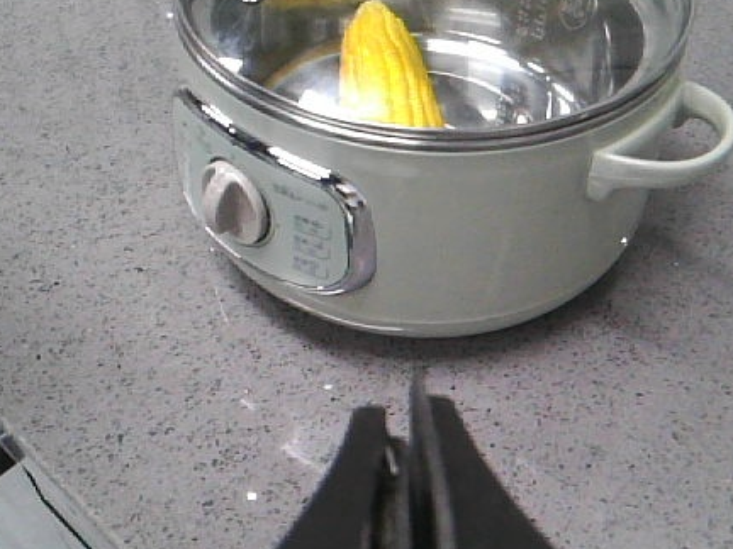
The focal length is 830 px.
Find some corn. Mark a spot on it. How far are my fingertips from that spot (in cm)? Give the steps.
Where the fingertips would meet: at (411, 468), depth: about 11.7 cm
Corn: at (386, 88), depth: about 41.5 cm
Forward = object depth - fingertip depth = 41.5 - 11.7 = 29.8 cm
Right of the fingertips: about -0.5 cm
Down from the fingertips: about -10.7 cm
Straight-line distance = sqrt(forward^2 + right^2 + down^2) = sqrt(29.8^2 + (-0.5)^2 + (-10.7)^2) = 31.7 cm
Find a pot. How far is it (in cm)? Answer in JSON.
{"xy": [484, 199], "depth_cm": 33.2}
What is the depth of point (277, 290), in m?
0.394
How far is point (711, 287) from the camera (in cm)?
45.2
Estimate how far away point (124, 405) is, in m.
0.389
